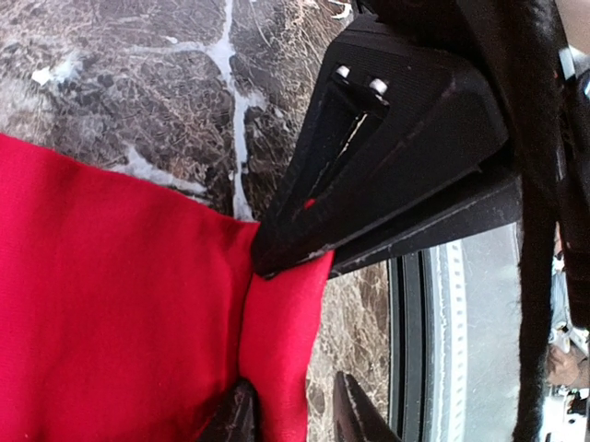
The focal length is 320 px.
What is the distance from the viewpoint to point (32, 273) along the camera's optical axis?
0.193ft

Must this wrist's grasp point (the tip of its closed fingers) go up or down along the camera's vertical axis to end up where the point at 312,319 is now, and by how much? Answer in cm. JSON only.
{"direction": "up", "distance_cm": 2.4}

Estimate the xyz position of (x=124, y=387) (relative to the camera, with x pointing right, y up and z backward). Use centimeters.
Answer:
(-4.2, -4.3, -6.7)

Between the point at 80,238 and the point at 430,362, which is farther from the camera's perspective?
the point at 430,362

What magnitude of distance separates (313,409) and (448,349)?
13.8 cm

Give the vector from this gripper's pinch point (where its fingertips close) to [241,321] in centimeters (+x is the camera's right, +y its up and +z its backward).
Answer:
(-1.6, 2.1, -0.5)

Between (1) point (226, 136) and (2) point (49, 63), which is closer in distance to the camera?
(2) point (49, 63)

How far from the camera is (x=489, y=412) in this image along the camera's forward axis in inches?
10.18

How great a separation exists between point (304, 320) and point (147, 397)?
49 millimetres

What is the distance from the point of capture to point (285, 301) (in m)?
0.087

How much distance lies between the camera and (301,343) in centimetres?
8.5

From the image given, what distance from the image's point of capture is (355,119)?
0.090 metres

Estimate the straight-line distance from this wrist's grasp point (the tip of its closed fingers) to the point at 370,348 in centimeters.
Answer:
6.8

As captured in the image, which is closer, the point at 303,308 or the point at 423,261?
the point at 303,308

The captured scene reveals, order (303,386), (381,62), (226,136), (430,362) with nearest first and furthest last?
(381,62)
(303,386)
(226,136)
(430,362)

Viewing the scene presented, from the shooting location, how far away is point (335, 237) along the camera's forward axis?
2.92 inches

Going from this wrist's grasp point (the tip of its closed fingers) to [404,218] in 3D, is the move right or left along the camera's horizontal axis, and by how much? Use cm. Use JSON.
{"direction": "right", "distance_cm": 2.6}

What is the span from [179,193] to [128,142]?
0.024 m

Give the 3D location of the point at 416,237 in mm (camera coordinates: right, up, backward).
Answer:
(33, -4, -76)

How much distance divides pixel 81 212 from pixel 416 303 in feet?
0.602

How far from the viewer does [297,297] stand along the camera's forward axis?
8.6 centimetres

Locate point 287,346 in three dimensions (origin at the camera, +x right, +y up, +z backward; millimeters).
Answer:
(0, -34, -83)

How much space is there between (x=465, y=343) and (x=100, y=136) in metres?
0.281

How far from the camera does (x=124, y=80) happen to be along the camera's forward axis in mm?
91

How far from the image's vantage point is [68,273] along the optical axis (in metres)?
0.066

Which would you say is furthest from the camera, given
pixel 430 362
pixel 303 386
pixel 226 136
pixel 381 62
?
pixel 430 362

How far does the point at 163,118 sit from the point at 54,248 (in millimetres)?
57
